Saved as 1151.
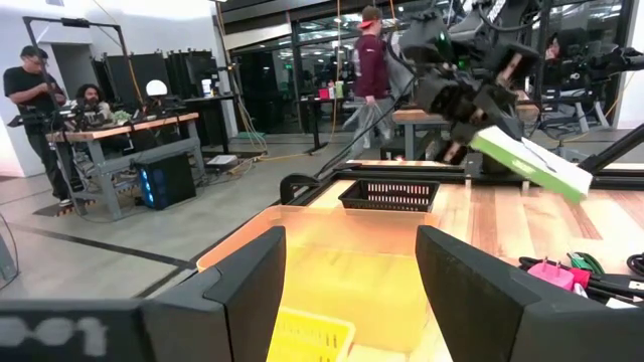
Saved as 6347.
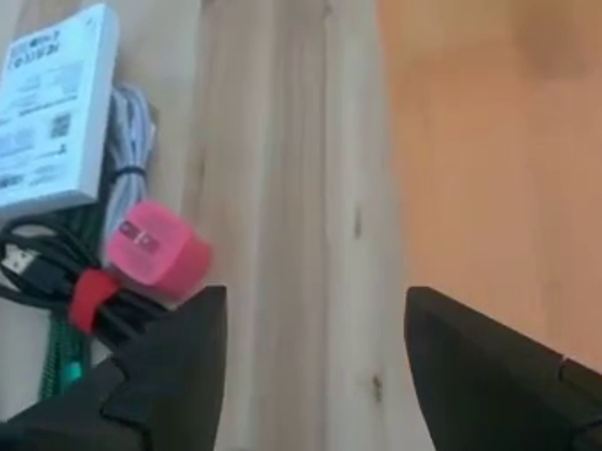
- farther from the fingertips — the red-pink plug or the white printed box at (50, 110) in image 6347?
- the white printed box
